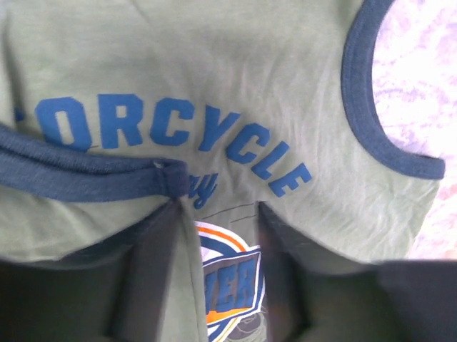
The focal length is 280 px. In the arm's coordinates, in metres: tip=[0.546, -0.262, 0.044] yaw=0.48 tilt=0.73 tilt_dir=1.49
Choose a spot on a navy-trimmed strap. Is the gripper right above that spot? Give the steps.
Navy-trimmed strap: at (38, 167)
Going straight down, the gripper lands at: (201, 192)
Offset right in the picture ≈ -0.080 m
Offset up in the picture ≈ 0.024 m
Picture right, in the arm's axes = (cos(yaw), sin(yaw)) = (cos(0.48), sin(0.48)) = (0.887, 0.462)
Picture up, in the arm's axes = (-sin(yaw), cos(yaw)) = (-0.462, 0.887)
Move = offset right × picture right + offset up × picture up = -0.080 × (0.887, 0.462) + 0.024 × (-0.462, 0.887) = (-0.082, -0.016) m
Goal = tip + move = (0.546, -0.262) + (-0.082, -0.016) = (0.464, -0.278) m
Length of the move = √((-0.082)² + (-0.016)²) = 0.084 m
Lined up (within 0.02 m)? 0.084 ≥ 0.02, so no
